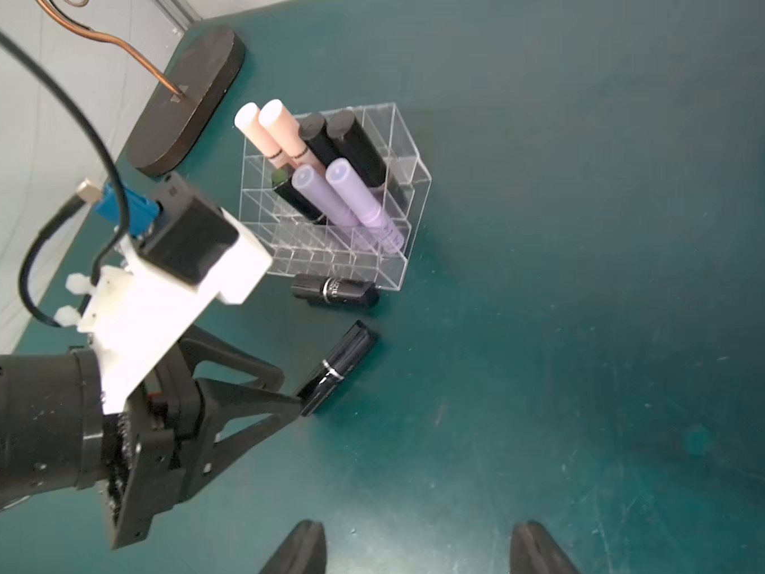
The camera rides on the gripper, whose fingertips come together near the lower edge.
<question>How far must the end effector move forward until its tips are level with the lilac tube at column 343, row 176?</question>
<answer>0.192 m.</answer>
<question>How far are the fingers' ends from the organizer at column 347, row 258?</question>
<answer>0.256 m.</answer>
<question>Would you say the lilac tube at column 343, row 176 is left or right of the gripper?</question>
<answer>Left.</answer>
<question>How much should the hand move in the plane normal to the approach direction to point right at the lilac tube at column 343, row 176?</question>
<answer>0.043 m to the left / 0.061 m up.</answer>
